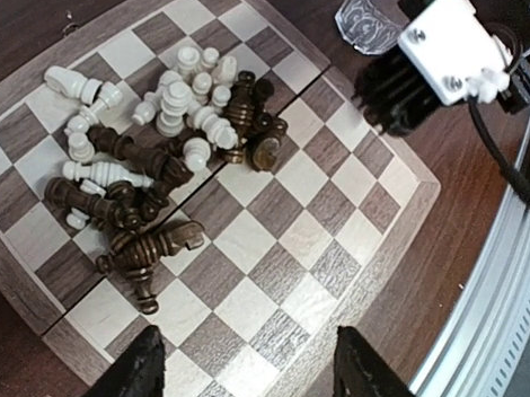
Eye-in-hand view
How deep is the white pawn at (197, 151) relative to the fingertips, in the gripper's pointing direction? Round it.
Around 0.13 m
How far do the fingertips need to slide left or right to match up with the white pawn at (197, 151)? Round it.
0.03 m to the left
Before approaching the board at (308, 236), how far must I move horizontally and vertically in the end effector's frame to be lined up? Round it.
0.04 m to the right, 0.07 m down
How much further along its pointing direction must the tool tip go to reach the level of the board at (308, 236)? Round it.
Around 0.14 m
